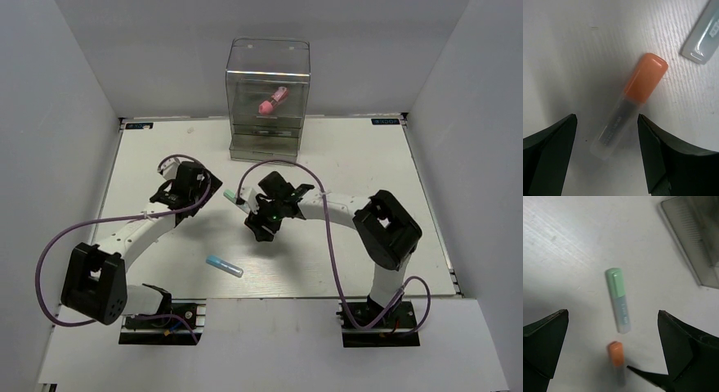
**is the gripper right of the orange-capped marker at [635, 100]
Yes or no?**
No

